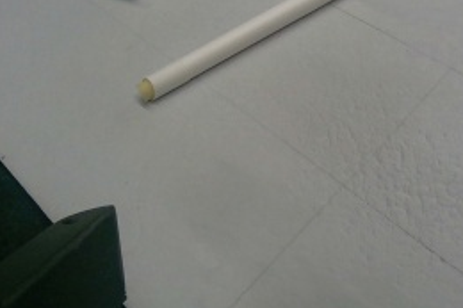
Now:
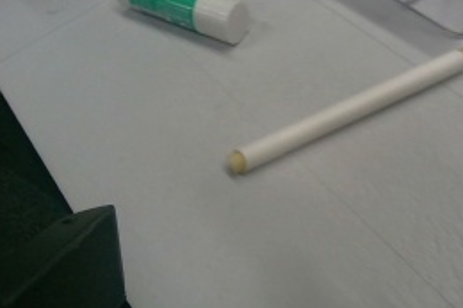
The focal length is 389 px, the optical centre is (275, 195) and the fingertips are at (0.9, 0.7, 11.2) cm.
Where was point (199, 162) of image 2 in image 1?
[112, 97]
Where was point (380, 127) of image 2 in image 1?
[276, 47]
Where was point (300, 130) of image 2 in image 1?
[201, 55]
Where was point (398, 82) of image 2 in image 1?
[287, 4]
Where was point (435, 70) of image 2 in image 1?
out of view
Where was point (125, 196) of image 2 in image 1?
[43, 134]
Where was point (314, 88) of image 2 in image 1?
[216, 21]
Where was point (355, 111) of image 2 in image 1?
[251, 33]
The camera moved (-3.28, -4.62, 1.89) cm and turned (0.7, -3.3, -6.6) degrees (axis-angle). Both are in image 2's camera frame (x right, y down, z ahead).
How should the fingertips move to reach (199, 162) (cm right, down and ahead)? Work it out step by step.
In image 1: (112, 97)
Lens distortion: small
Without the rotation = (112, 97) rotated by (-0.7, 3.3, 6.6) degrees = (150, 88)
Shift in y = 88 - 162 = -74 px
Pixels from centre = 88 - 195 = -107 px
Depth = (focal length × move down - pixels from centre × move ahead) / shift = (389 × (-4.62) - (-107) × 1.89) / (-74) = (-1797.18 - (-202.23)) / (-74) = -1594.95 / (-74) = 21.6 cm
Right of the camera = (x - centre x) × depth / focal length = (199 - 275) × 21.6 / 389 = -4.2 cm
Down from the camera = (y - centre y) × depth / focal length = (162 - 195) × 21.6 / 389 = -1.8 cm
From the fingertips = (right, down, depth) - fingertips = (-4.2, -1.8, 21.6) - (0.9, 0.7, 11.2) = (-5.1, -2.5, 10.4) cm
Is that point where the fingertips would close? no
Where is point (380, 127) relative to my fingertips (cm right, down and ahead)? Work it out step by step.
In image 1: (276, 47)
Lens distortion: small
Without the rotation = (276, 47) rotated by (-0.7, 3.3, 6.6) degrees = (315, 54)
Shift in y = 54 - 127 = -73 px
Pixels from centre = 54 - 195 = -141 px
Depth = (focal length × move down - pixels from centre × move ahead) / shift = (389 × (-4.62) - (-141) × 1.89) / (-73) = (-1797.18 - (-266.49)) / (-73) = -1530.69 / (-73) = 21.0 cm
Right of the camera = (x - centre x) × depth / focal length = (380 - 275) × 21.0 / 389 = 5.7 cm
Down from the camera = (y - centre y) × depth / focal length = (127 - 195) × 21.0 / 389 = -3.7 cm
From the fingertips = (right, down, depth) - fingertips = (5.7, -3.7, 21.0) - (0.9, 0.7, 11.2) = (4.8, -4.4, 9.8) cm
Is that point where the fingertips would close? no
